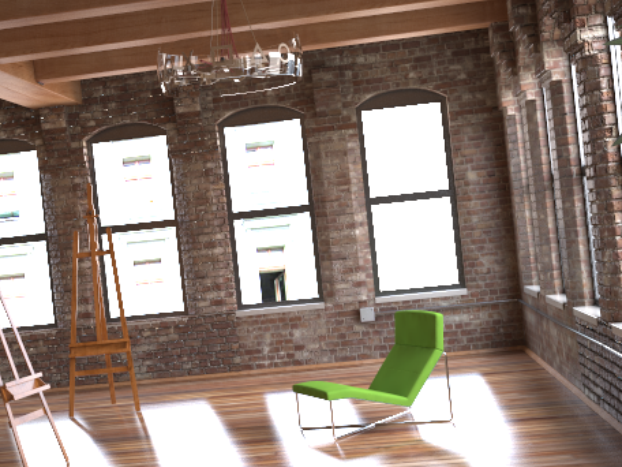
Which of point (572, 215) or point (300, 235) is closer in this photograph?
point (572, 215)

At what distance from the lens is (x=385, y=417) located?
9262 mm

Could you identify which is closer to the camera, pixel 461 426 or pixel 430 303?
pixel 461 426

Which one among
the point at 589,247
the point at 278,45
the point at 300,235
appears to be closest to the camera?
the point at 278,45

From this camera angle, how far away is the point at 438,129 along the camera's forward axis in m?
13.0

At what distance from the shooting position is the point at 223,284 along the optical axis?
12954 millimetres

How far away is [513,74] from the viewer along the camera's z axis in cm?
1090

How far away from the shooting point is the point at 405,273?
13010 millimetres

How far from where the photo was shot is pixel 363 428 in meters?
8.77

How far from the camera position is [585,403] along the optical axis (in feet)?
29.6

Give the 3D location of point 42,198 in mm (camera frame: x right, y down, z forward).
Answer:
(-2966, -387, 13181)

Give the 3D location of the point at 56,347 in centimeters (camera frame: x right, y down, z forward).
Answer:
(-279, 125, 1304)

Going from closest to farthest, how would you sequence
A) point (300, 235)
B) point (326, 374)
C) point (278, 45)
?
point (278, 45), point (326, 374), point (300, 235)

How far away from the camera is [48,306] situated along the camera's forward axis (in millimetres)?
13205

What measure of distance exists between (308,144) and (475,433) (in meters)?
5.36

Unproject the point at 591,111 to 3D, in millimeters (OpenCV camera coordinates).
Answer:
(1776, -777, 7931)

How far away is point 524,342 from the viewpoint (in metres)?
12.8

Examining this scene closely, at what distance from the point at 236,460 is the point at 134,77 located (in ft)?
19.7

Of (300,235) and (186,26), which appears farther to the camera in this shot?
(300,235)

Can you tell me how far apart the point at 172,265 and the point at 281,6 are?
4393mm

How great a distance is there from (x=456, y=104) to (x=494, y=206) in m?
1.13

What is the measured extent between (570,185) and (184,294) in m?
5.14

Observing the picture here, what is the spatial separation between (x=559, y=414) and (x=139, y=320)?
18.7ft
